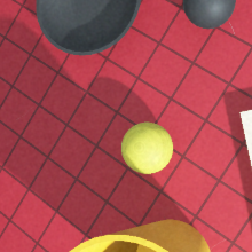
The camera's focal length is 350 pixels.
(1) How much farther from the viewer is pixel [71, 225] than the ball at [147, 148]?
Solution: 6.1 centimetres
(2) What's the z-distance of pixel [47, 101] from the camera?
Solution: 32.7 centimetres
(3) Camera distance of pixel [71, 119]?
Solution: 31.8 centimetres
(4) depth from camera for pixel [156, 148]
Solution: 25.1 centimetres
